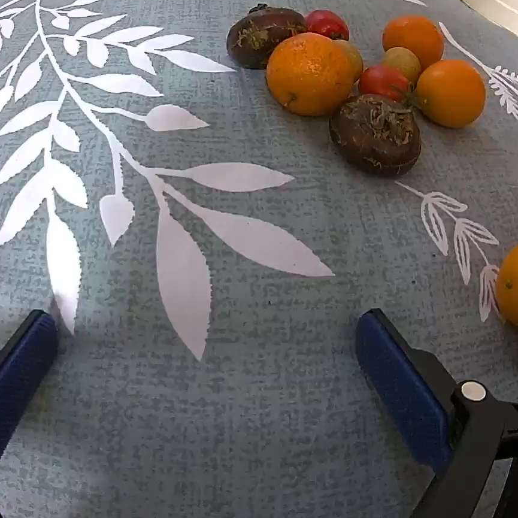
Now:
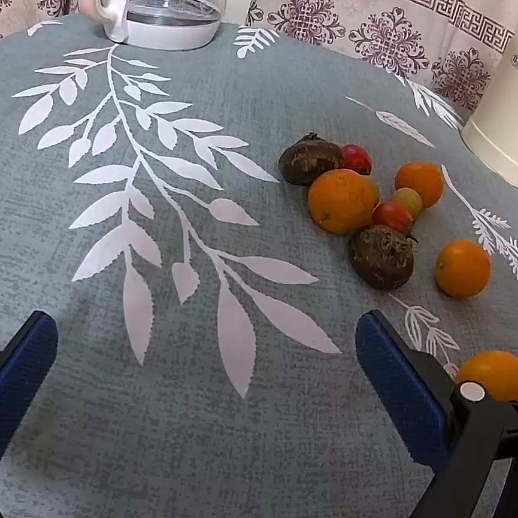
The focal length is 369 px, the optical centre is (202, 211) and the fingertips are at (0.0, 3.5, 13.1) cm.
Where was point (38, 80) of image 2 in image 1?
out of view
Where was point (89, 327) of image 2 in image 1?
[13, 300]
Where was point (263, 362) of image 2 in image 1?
[223, 306]
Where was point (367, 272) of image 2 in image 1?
[359, 158]
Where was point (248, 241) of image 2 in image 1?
[195, 148]
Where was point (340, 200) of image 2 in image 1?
[303, 73]
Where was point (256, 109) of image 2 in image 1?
[201, 1]
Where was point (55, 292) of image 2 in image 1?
out of view
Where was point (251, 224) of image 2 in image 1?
[198, 126]
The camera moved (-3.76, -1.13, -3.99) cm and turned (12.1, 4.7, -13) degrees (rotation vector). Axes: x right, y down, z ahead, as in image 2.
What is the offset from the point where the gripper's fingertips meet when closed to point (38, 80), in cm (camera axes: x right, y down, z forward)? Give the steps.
Same point in image 1: out of view, so can't triangulate
Estimated depth ≈ 27.4 cm
Right of the camera ≈ -13.8 cm
Down from the camera ≈ -11.0 cm
From the fingertips = (right, down, depth) − fingertips = (-13.8, -11.0, 27.4) − (0.0, 3.5, 13.1) = (-13.8, -14.5, 14.3) cm
If I closed now, would that point be between the fingertips? no
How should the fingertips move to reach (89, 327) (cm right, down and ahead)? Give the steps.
Same point in image 1: (13, 300)
Lens distortion: too large to triangulate
Estimated depth ≈ 14.1 cm
Right of the camera ≈ -4.6 cm
Down from the camera ≈ 4.8 cm
From the fingertips = (right, down, depth) − fingertips = (-4.6, 4.8, 14.1) − (0.0, 3.5, 13.1) = (-4.6, 1.3, 1.0) cm
If I closed now, would that point be between the fingertips? maybe
